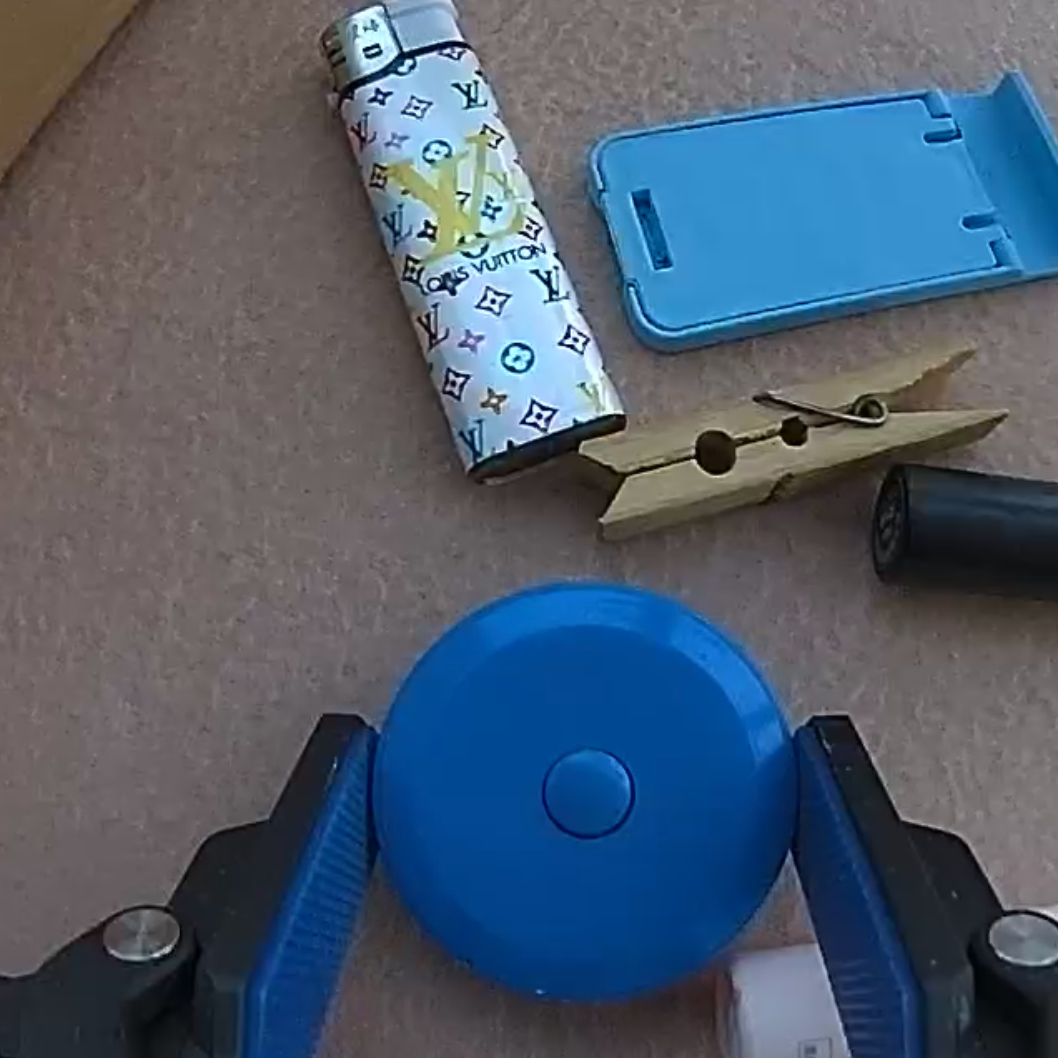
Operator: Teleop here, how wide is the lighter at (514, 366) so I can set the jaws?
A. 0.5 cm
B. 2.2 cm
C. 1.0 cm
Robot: B. 2.2 cm
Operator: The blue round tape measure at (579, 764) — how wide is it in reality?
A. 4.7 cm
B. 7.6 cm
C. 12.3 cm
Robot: A. 4.7 cm
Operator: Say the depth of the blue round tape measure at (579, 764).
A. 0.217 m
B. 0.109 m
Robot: B. 0.109 m
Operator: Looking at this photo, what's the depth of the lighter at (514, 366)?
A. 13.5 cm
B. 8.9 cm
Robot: A. 13.5 cm
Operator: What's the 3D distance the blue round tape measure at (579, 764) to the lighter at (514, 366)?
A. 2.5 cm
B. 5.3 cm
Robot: B. 5.3 cm
